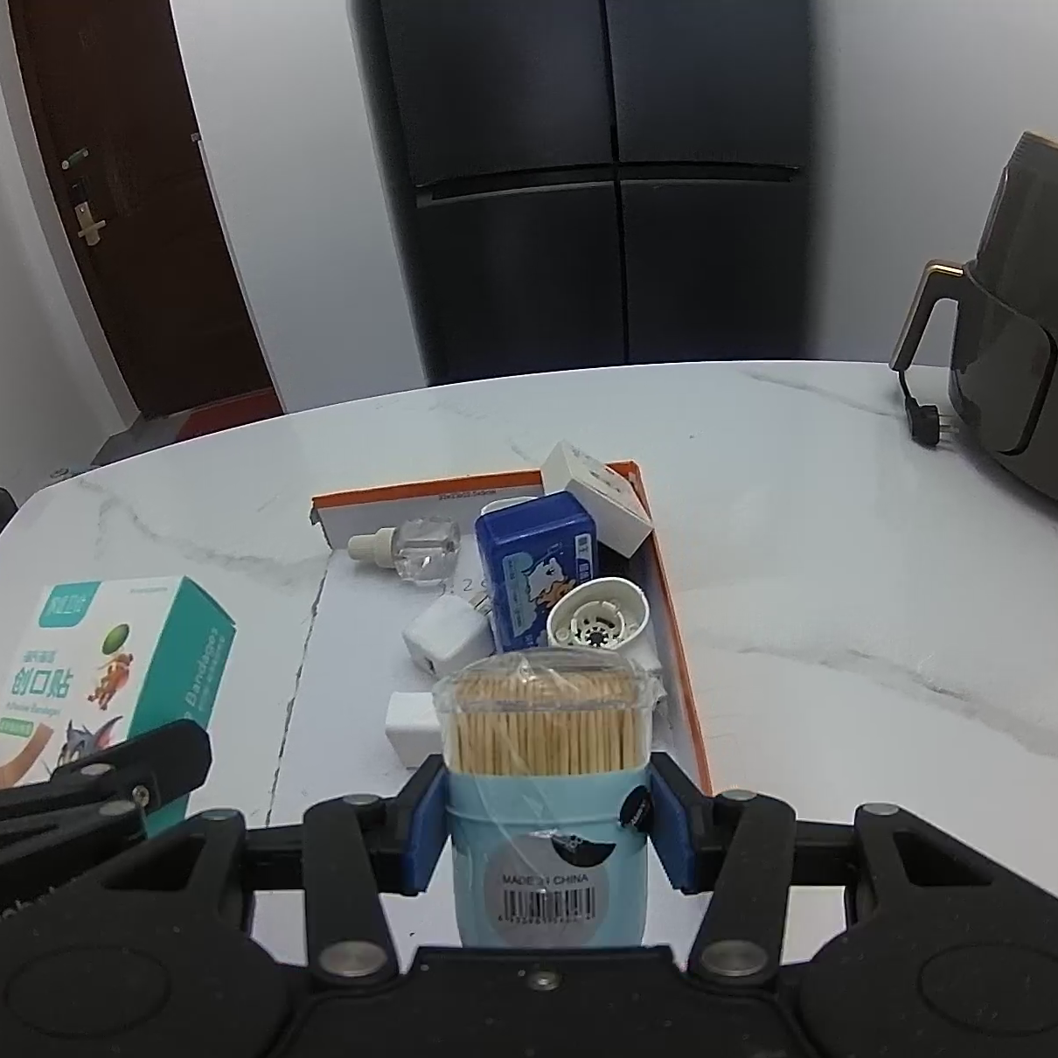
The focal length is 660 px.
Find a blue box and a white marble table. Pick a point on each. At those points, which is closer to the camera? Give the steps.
Blue box: at (536, 569), depth ≈ 33.7 cm
White marble table: at (846, 525), depth ≈ 43.8 cm
Compare the depths: 33.7 < 43.8
Closer: blue box
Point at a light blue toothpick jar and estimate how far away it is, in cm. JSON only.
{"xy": [549, 788], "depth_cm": 11.5}
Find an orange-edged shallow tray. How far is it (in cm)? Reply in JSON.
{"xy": [668, 631], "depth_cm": 33.8}
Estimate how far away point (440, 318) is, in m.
1.294
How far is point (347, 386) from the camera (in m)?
1.367
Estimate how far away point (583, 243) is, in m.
1.181
